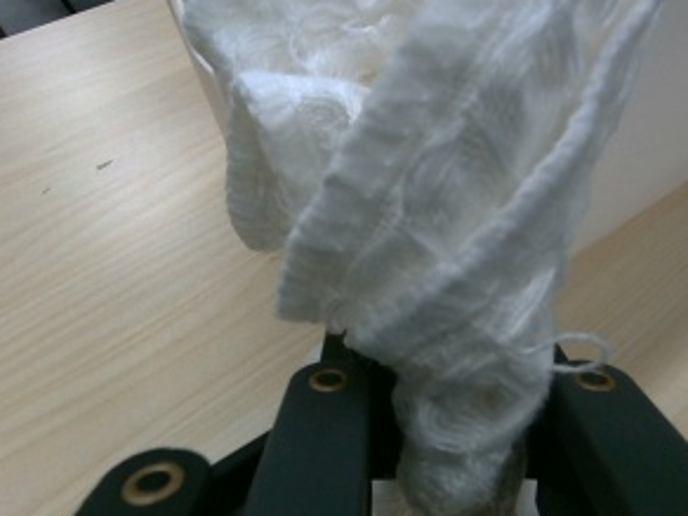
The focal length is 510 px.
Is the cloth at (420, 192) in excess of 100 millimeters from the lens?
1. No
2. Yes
1
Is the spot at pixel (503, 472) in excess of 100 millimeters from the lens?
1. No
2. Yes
1
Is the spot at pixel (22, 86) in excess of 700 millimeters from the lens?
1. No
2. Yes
1
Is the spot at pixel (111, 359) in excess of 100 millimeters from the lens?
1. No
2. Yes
2
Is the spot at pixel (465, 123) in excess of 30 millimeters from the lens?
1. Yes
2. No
1
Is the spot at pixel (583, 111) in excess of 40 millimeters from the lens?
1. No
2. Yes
2
